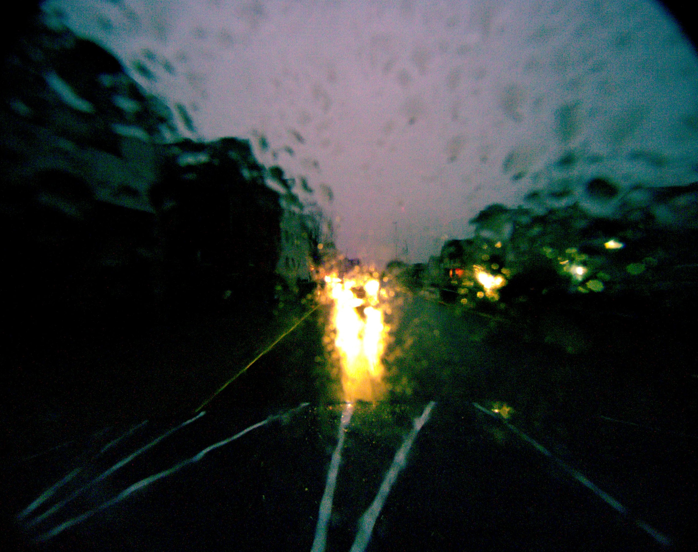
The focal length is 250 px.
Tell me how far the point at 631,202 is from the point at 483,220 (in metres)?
24.4

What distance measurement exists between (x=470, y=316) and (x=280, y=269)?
1735 cm

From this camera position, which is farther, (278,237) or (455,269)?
(455,269)

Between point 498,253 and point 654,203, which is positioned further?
point 498,253

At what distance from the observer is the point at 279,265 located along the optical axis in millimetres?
22504

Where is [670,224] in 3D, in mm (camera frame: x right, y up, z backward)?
(22042, 3740, -16901)

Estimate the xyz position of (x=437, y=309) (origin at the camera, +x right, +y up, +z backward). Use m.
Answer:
(4.09, -1.43, -11.54)

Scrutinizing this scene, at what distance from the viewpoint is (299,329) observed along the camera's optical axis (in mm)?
8193

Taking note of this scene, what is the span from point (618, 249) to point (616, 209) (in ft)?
15.3

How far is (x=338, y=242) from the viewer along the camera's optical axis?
72.4 ft

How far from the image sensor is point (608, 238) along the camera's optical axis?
61.3ft

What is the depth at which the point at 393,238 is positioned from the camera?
105 ft

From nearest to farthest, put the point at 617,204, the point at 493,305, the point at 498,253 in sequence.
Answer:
the point at 493,305 → the point at 617,204 → the point at 498,253

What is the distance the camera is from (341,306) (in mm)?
13871

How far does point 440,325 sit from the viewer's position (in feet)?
26.3

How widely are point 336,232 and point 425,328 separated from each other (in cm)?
1581

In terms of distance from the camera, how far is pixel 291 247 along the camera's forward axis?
84.2 ft

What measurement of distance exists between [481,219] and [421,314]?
138 ft

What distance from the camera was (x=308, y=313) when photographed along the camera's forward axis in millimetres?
11690

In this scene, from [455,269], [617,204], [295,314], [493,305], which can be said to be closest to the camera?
[493,305]

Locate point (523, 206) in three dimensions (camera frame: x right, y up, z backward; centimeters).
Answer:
(2975, 1233, -4217)

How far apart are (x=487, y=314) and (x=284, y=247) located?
18753 mm

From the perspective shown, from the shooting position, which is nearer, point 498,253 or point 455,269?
point 498,253
